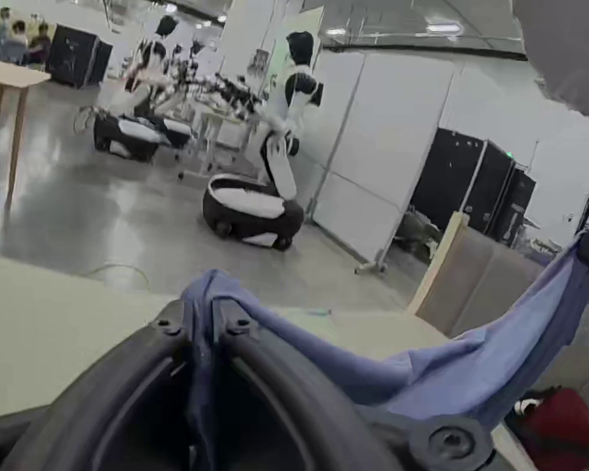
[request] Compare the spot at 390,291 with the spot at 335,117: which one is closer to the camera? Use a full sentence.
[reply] For the spot at 390,291 versus the spot at 335,117, closer to the camera is the spot at 390,291.
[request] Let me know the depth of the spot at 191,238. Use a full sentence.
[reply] From the viewpoint of this photo, the spot at 191,238 is 2.17 meters away.
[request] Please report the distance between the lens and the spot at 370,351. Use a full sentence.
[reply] From the look of it, the spot at 370,351 is 0.89 meters from the camera.
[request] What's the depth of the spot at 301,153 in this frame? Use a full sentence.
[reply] From where the picture was taken, the spot at 301,153 is about 3.74 meters away.
